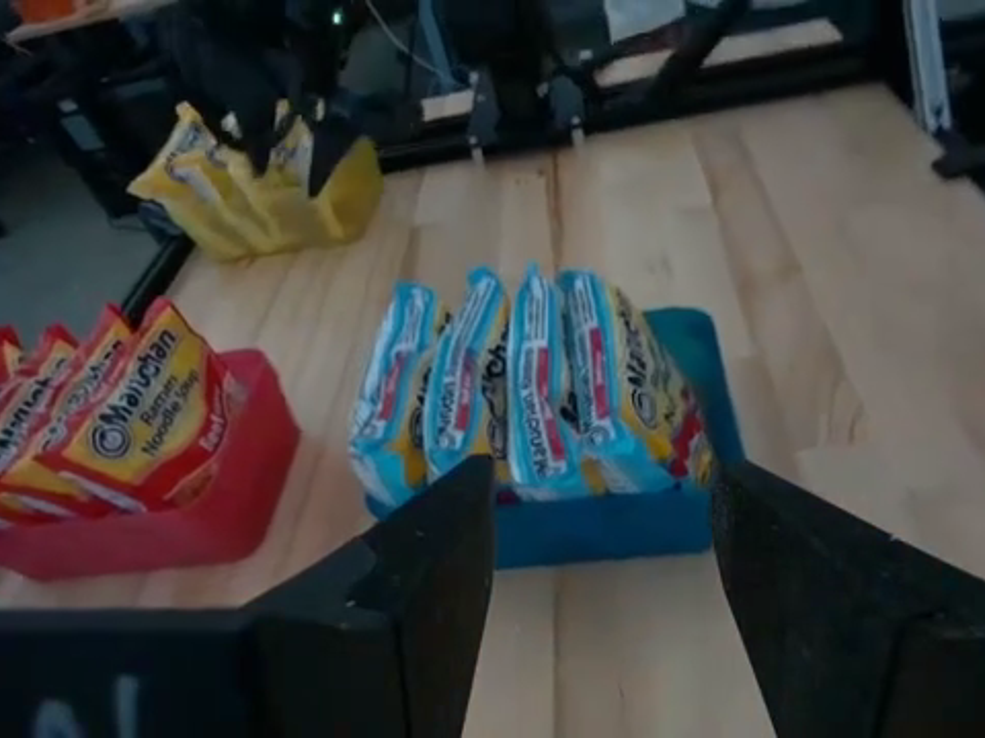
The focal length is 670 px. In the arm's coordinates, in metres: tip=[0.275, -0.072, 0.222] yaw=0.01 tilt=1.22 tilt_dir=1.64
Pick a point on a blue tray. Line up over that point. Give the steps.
Blue tray: at (569, 521)
Going straight down, the gripper lands: below the picture
Offset right in the picture: about -0.031 m
Offset up in the picture: about 0.126 m
Picture right, in the arm's axes = (cos(yaw), sin(yaw)) = (cos(0.01), sin(0.01)) = (1.000, 0.010)
Picture up, in the arm's axes = (-sin(yaw), cos(yaw)) = (-0.010, 1.000)
Move = offset right * picture right + offset up * picture up = -0.031 * (1.000, 0.010) + 0.126 * (-0.010, 1.000) = (-0.032, 0.126) m
New position = tip + move = (0.275, -0.072) + (-0.032, 0.126) = (0.243, 0.054) m
Distance to move = sqrt((-0.032)^2 + 0.126^2) = 0.130 m
Already lined up (within 0.02 m)? 0.130 >= 0.02, so no
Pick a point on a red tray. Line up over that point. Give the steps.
Red tray: at (257, 476)
Going straight down, the gripper lands: below the picture
Offset right in the picture: about -0.229 m
Offset up in the picture: about 0.201 m
Picture right, in the arm's axes = (cos(yaw), sin(yaw)) = (cos(0.01), sin(0.01)) = (1.000, 0.010)
Picture up, in the arm's axes = (-sin(yaw), cos(yaw)) = (-0.010, 1.000)
Move = offset right * picture right + offset up * picture up = -0.229 * (1.000, 0.010) + 0.201 * (-0.010, 1.000) = (-0.231, 0.199) m
New position = tip + move = (0.275, -0.072) + (-0.231, 0.199) = (0.044, 0.127) m
Distance to move = sqrt((-0.231)^2 + 0.199^2) = 0.305 m
Already lined up (within 0.02 m)? 0.305 >= 0.02, so no
